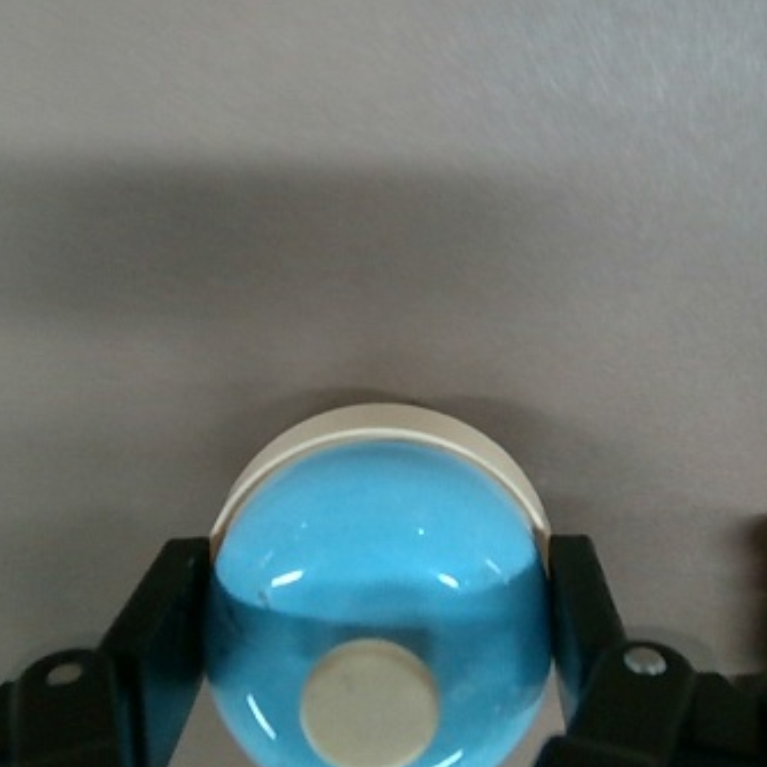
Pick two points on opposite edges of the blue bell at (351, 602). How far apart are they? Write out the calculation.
Physical size ~ 5.3 cm
Edges: (208, 602), (551, 602)
Size in the image = 551 - 208 = 343 px
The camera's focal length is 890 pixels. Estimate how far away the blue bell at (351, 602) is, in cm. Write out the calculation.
Distance = focal length * physical size / size in the image = 890 * 5.3 / 343 = 13.8 cm
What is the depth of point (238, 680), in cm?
13.2
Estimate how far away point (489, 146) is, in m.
0.174
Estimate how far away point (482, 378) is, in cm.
17.9
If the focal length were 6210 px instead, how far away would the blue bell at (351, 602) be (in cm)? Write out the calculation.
Distance = focal length * physical size / size in the image = 6210 * 5.3 / 343 = 96.0 cm
